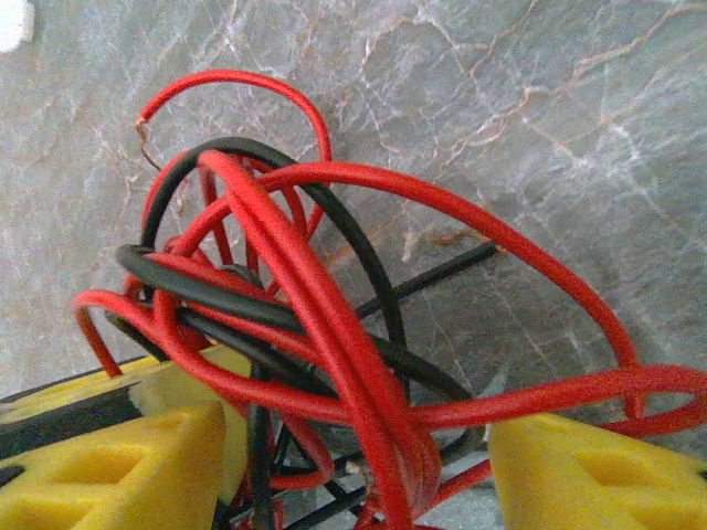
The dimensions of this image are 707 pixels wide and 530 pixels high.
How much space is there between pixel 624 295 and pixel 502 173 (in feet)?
0.112

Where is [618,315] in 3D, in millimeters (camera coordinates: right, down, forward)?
(50, 10, 83)

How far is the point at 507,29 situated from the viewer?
0.294ft

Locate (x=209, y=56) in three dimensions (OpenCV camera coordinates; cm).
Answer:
(-5.2, -7.2, 15.0)

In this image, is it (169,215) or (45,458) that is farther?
(169,215)

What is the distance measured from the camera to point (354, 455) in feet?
0.402

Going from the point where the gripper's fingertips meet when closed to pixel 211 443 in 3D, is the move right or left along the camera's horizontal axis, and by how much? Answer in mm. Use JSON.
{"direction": "left", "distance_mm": 29}

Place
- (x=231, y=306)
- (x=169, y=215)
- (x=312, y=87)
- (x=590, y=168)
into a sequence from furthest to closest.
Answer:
1. (x=169, y=215)
2. (x=312, y=87)
3. (x=590, y=168)
4. (x=231, y=306)

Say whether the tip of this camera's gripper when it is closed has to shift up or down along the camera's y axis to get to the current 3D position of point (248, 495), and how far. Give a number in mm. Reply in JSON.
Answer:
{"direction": "down", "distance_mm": 21}

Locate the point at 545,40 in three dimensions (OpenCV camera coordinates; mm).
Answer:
(37, -44, 85)

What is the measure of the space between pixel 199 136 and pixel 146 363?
0.273ft

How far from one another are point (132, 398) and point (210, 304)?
0.153 ft

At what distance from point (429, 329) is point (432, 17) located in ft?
0.243

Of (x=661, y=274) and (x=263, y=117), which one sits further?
(x=263, y=117)

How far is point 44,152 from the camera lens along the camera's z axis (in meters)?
0.250

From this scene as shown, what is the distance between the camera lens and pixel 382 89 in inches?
4.29

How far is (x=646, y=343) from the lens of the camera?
3.15 inches

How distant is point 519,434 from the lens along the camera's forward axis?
7.8 centimetres

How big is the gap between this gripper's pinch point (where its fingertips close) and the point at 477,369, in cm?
3.0

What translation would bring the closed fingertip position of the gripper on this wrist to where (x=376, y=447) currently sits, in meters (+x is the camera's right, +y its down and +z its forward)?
(0.002, -0.011, -0.037)

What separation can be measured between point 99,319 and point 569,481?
0.233 m

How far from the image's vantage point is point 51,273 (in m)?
0.262

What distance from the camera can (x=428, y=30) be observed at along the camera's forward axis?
100 mm

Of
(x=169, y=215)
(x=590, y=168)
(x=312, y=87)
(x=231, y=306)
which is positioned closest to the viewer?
(x=231, y=306)

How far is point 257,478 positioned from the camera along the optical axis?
0.254 ft

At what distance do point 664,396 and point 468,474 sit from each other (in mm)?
45
